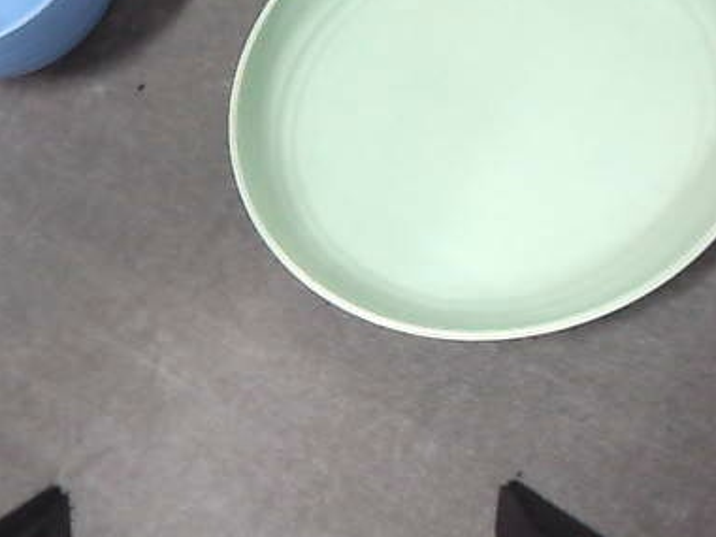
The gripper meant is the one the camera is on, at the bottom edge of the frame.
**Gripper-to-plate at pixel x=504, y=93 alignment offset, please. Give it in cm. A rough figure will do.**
You'd go 9 cm to the right and 3 cm up.

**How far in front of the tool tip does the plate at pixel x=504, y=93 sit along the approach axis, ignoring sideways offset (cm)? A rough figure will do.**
25 cm or so.

